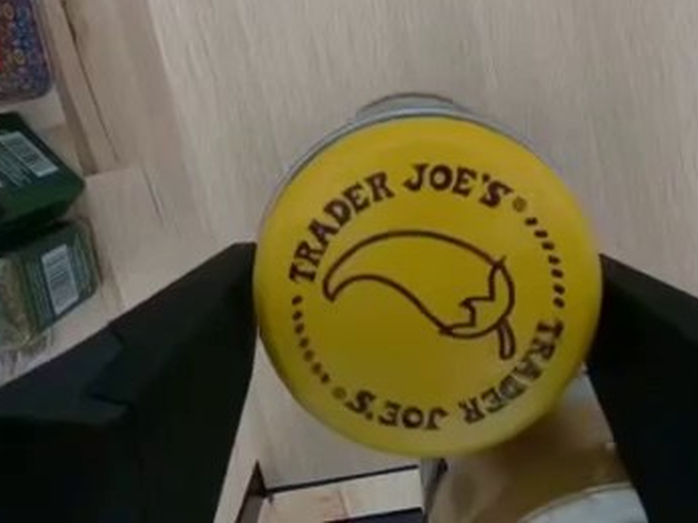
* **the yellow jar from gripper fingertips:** 0.024m.
